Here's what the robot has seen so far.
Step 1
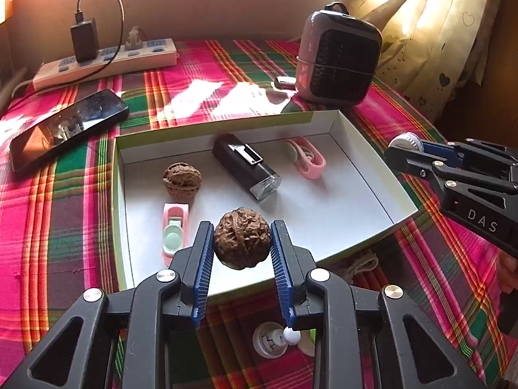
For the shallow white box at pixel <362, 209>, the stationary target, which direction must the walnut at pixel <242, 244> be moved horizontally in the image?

right

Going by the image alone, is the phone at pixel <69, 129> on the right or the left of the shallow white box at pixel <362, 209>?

left

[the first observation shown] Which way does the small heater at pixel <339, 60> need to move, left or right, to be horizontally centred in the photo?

left

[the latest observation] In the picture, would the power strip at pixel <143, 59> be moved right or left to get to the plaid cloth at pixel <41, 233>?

left

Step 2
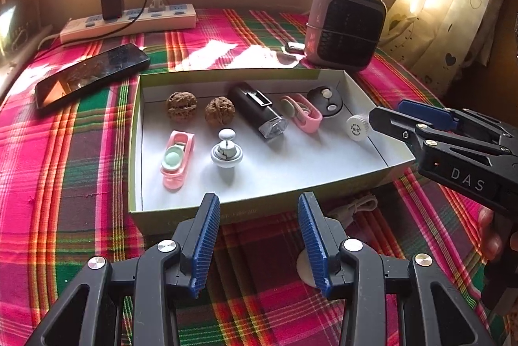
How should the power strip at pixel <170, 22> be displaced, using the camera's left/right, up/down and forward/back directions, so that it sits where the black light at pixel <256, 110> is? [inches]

6 right, 7 down, 5 back

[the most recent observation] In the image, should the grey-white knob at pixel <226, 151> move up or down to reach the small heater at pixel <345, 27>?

up

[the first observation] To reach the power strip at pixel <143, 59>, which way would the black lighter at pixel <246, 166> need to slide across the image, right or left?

left

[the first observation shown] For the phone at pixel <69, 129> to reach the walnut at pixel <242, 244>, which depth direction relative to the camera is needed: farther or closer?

closer

